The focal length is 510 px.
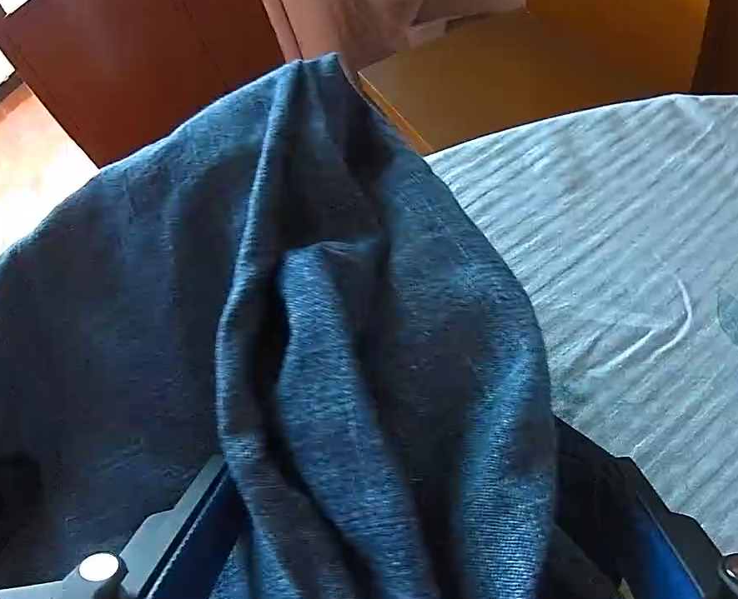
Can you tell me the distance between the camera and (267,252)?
9.7 centimetres

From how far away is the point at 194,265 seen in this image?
116 mm

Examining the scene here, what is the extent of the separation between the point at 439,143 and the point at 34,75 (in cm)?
103.6

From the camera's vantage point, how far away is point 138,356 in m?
0.120

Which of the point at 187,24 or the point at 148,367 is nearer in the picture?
the point at 148,367

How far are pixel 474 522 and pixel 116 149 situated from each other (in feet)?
4.693

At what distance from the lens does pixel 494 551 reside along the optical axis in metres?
0.069

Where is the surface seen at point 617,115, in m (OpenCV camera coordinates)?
(0.142, -0.110, 0.261)

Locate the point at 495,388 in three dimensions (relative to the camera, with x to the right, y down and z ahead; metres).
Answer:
(0.021, 0.015, 0.083)

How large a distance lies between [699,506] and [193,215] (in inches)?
7.91

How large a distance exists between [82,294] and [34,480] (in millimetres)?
63

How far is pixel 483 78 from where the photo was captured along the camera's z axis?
58.9 centimetres

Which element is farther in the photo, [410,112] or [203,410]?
[410,112]

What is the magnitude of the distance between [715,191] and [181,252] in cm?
25.3

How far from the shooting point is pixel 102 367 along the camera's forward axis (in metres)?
0.124

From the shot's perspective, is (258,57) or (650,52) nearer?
(650,52)

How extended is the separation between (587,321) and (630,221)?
0.062 meters

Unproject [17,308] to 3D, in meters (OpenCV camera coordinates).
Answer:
(-0.110, 0.002, 0.134)

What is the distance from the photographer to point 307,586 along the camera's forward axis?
7.3 centimetres

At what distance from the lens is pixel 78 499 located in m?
0.123

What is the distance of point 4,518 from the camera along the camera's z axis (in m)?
0.128

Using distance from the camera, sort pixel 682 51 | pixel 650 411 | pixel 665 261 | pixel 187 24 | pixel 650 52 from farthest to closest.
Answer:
pixel 187 24 > pixel 650 52 > pixel 682 51 > pixel 665 261 > pixel 650 411

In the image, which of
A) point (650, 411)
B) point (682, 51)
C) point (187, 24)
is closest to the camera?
point (650, 411)
